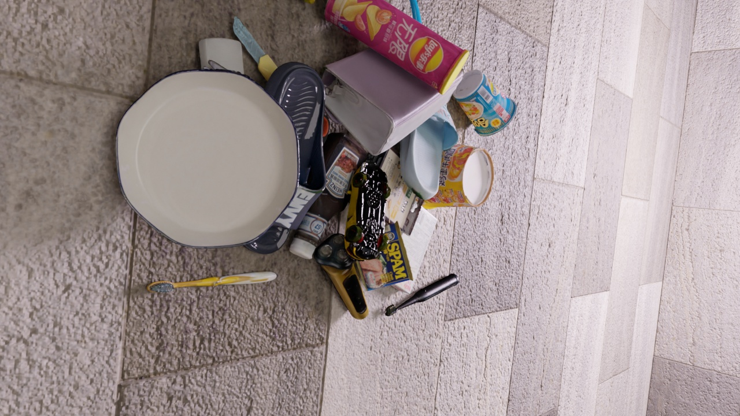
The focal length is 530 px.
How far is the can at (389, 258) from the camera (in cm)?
88.1
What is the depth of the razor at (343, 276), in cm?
85.2
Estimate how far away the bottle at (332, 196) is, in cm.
81.0
